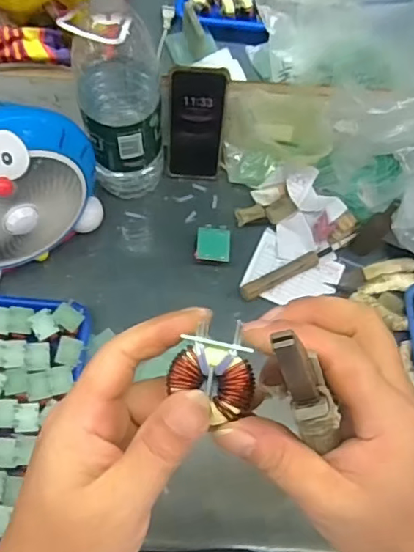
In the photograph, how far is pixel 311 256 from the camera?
2.603 ft

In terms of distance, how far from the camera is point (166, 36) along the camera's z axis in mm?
943

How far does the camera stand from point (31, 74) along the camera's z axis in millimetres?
763

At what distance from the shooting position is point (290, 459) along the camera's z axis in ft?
0.808

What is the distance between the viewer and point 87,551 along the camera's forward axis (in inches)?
8.96

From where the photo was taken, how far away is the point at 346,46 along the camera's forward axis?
0.787 meters

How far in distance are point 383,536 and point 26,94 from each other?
2.411ft

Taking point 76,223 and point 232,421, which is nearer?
point 232,421

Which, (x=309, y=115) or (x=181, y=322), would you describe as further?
(x=309, y=115)

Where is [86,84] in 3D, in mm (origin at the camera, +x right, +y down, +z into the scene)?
(-151, -236, 693)

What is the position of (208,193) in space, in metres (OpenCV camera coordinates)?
(0.002, -0.126, 0.849)

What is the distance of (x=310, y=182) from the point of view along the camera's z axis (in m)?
0.805

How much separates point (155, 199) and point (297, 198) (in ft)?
0.706

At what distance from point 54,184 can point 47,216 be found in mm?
48

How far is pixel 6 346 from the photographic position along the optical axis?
69.2 cm

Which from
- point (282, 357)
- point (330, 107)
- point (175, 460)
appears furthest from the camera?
point (330, 107)

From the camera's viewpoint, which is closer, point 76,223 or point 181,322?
point 181,322

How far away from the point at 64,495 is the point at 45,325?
0.500 m

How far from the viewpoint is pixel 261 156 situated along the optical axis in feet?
2.695

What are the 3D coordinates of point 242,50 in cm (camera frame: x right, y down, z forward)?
(6.0, -37.7, 95.2)

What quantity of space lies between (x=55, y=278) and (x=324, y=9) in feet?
1.717

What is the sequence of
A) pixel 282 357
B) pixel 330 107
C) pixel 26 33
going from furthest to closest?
pixel 26 33
pixel 330 107
pixel 282 357

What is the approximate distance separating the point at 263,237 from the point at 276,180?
0.275 feet
